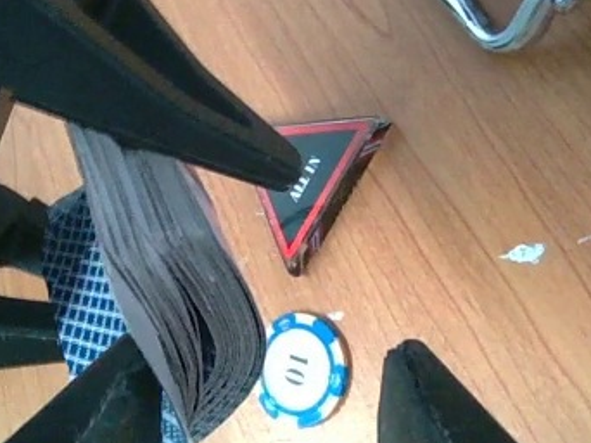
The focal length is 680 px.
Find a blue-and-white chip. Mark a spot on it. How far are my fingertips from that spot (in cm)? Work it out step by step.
Where the fingertips would meet: pixel (279, 364), depth ≈ 9.6 cm
Blue-and-white chip: pixel (306, 371), depth ≈ 24.4 cm
Ahead = object depth - fingertip depth = 24.4 - 9.6 = 14.8 cm
Right of the fingertips ≈ 1.2 cm
Down from the fingertips ≈ 5.3 cm
Straight-line distance = √(ahead² + right² + down²) = √(14.8² + 1.2² + 5.3²) = 15.8 cm
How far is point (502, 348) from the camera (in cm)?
20.9
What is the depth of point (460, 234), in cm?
22.8
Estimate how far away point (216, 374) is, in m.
0.114
